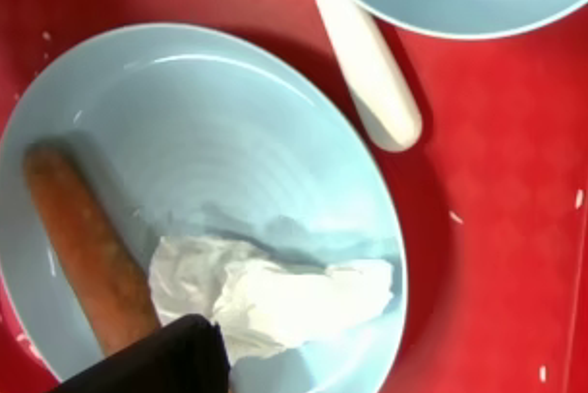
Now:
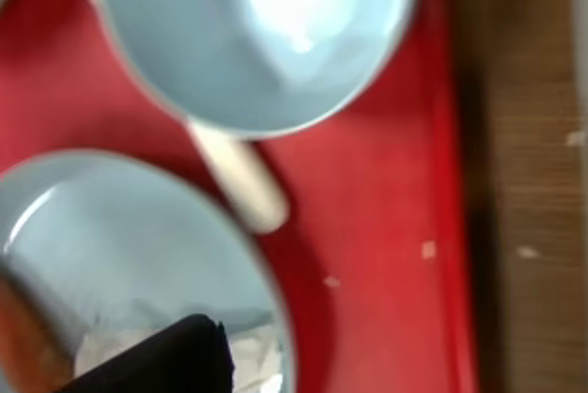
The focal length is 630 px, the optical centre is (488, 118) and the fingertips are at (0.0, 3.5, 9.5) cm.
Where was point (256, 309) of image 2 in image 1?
[359, 234]
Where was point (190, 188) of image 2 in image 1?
[309, 86]
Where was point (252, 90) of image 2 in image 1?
out of view
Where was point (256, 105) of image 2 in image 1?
[413, 0]
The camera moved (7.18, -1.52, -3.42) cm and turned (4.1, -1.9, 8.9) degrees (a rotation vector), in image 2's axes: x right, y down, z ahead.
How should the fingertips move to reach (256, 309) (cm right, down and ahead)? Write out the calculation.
In image 1: (359, 234)
Lens distortion: small
Corrected for the turn = (359, 234) rotated by (-4.1, 1.9, -8.9) degrees = (402, 298)
Shift in x = 402 − 256 = 146 px
Pixels from centre = 402 − 488 = -86 px
Depth = (focal length × move right − pixels from centre × move ahead) / shift = (630 × 7.18 − (-86) × (-3.42)) / 146 = (4523.4 − 294.12) / 146 = 4229.28 / 146 = 29.0 cm
Right of the camera = (x − centre x) × depth / focal length = (256 − 488) × 29.0 / 630 = -10.7 cm
Down from the camera = (y − centre y) × depth / focal length = (309 − 118) × 29.0 / 630 = 8.8 cm
Offset = (right, down, depth) − fingertips = (-10.7, 8.8, 29.0) − (0.0, 3.5, 9.5) = (-10.7, 5.3, 19.5) cm
Between the fingers? no
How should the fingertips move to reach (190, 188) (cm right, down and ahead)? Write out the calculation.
In image 1: (309, 86)
Lens distortion: small
Corrected for the turn = (309, 86) rotated by (-4.1, 1.9, -8.9) degrees = (332, 157)
Shift in x = 332 − 190 = 142 px
Pixels from centre = 332 − 488 = -156 px
Depth = (focal length × move right − pixels from centre × move ahead) / shift = (630 × 7.18 − (-156) × (-3.42)) / 142 = (4523.4 − 533.52) / 142 = 3989.88 / 142 = 28.1 cm
Right of the camera = (x − centre x) × depth / focal length = (190 − 488) × 28.1 / 630 = -13.3 cm
Down from the camera = (y − centre y) × depth / focal length = (188 − 118) × 28.1 / 630 = 3.1 cm
Offset = (right, down, depth) − fingertips = (-13.3, 3.1, 28.1) − (0.0, 3.5, 9.5) = (-13.3, -0.4, 18.6) cm
Between the fingers? no
